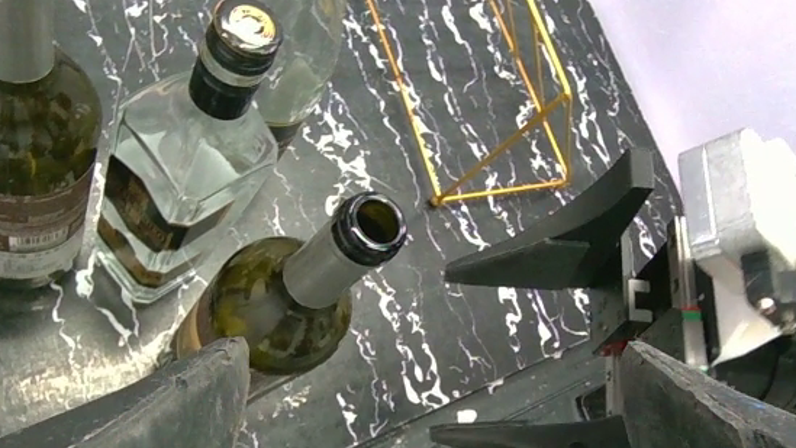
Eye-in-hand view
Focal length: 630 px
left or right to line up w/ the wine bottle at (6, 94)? left
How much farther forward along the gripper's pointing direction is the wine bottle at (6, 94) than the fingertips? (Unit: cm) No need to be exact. 14
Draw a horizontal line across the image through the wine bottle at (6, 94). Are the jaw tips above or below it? below
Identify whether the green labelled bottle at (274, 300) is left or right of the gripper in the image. left
